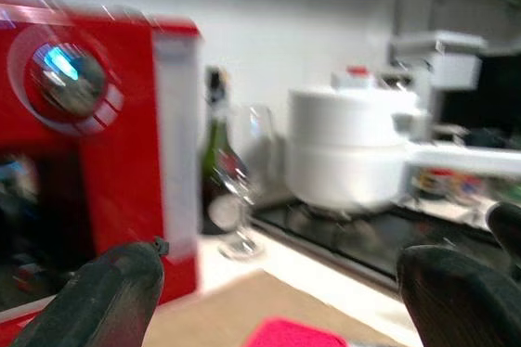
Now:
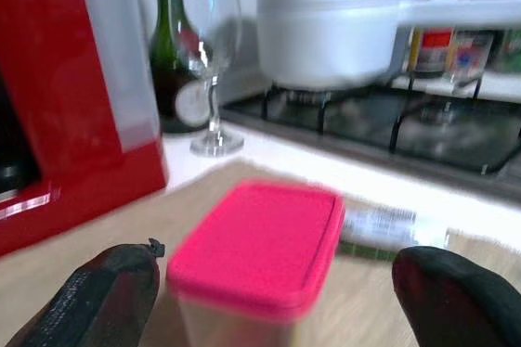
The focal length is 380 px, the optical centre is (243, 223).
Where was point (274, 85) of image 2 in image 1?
[296, 199]
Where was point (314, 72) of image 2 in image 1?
[332, 197]
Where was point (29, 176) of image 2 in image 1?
hidden
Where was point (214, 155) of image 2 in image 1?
[240, 259]
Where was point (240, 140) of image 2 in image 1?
[263, 247]
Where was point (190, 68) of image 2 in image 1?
[227, 185]
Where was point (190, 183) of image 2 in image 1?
[220, 290]
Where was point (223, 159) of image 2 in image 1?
[248, 266]
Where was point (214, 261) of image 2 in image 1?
out of view
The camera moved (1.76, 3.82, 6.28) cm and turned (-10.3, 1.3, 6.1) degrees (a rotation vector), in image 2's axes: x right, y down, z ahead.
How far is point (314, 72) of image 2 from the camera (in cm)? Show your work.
In image 1: (332, 197)
Lens distortion: small
Corrected for the turn = (332, 197) rotated by (10.3, -1.3, -6.1) degrees = (319, 118)
Parallax in y = 118 - 72 = 46 px
Pixels from centre = 118 - 223 = -105 px
Depth = (focal length · move down - pixels from centre · move ahead) / parallax = (380 · 3.82 - (-105) · 6.28) / 46 = (1451.6 - (-659.4)) / 46 = 2111 / 46 = 45.9 cm
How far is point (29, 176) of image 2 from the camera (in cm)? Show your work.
In image 1: hidden, so can't triangulate
Depth by eye ≈ 28.6 cm
